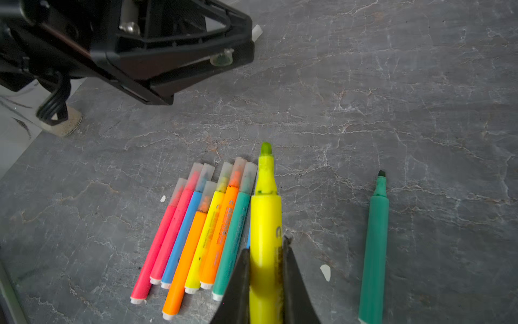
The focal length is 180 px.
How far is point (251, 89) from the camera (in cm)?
28.7
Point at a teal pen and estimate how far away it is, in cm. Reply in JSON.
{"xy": [234, 225], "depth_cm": 19.6}
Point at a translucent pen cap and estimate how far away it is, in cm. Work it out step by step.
Location: (251, 166)
Edges: (244, 192), (252, 162)
Size in the image = √((252 − 244)² + (192 − 162)²) = 31 px
True size ≈ 3.5 cm
Distance = focal length × true size ÷ size in the image = 180 × 3.5 ÷ 31 = 20.3 cm
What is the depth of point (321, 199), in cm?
19.2
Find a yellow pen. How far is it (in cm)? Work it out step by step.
Location: (267, 293)
Edges: (250, 233), (282, 233)
Size in the image = 282 − 250 = 32 px
True size ≈ 1.4 cm
Distance = focal length × true size ÷ size in the image = 180 × 1.4 ÷ 32 = 7.9 cm
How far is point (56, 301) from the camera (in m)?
0.239
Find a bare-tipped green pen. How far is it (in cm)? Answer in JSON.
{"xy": [373, 280], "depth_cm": 14.5}
